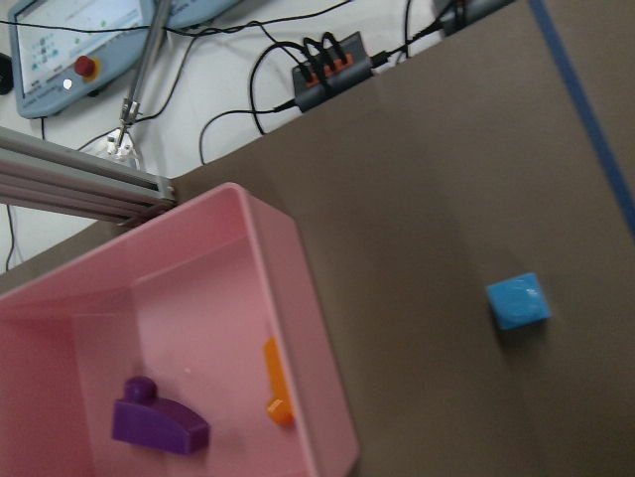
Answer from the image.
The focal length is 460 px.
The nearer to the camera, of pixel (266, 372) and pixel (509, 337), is pixel (509, 337).
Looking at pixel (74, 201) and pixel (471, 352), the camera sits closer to pixel (471, 352).
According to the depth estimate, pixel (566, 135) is 0.343 m from the camera.
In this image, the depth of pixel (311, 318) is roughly 0.378 m.
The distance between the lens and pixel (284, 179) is 0.437 m.
